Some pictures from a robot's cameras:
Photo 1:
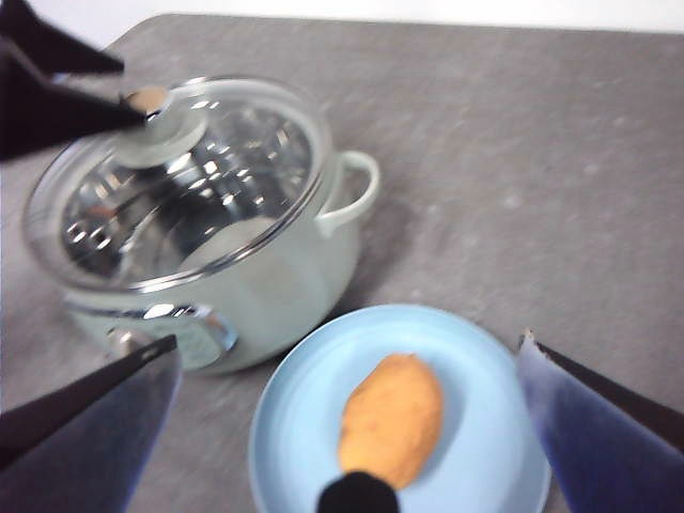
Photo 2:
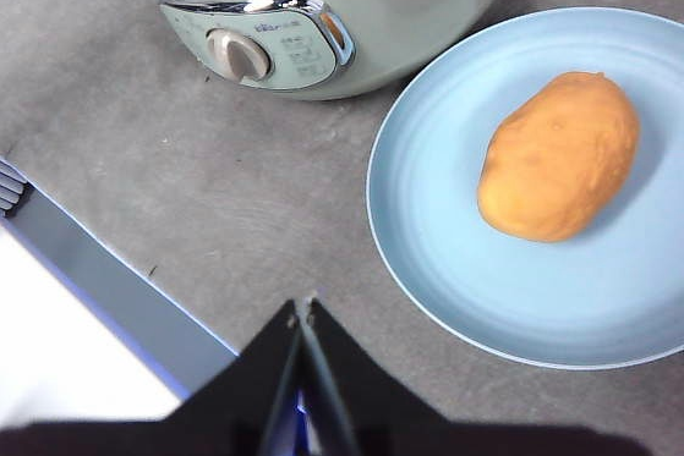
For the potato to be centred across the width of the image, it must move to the left.
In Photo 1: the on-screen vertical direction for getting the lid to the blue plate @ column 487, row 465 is down
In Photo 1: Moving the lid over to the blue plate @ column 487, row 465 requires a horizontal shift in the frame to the right.
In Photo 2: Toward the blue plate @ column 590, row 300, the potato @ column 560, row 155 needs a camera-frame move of 2.5 cm to the right, 7.1 cm down and 2.1 cm forward.
